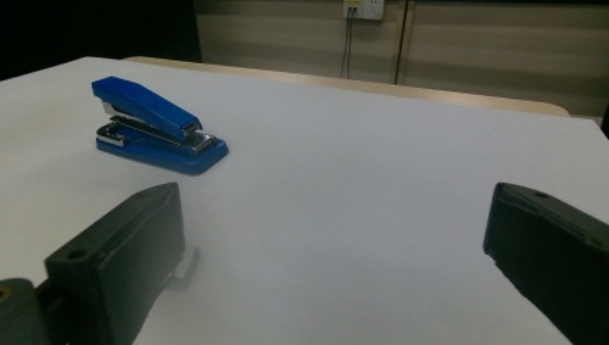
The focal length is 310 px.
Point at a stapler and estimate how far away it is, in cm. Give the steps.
Location: (152, 134)
Edge pixels: (147, 162), (165, 100)
Span in pixels = sqrt((165 - 147)**2 + (162 - 100)**2) = 65 px
Actual span ~ 5.8 cm
Distance from the camera = focal length * actual span / span in pixels = 310 * 5.8 / 65 = 27.7 cm
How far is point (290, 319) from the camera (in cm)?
15.9
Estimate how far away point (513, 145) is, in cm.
28.5
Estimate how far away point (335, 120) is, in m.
0.345
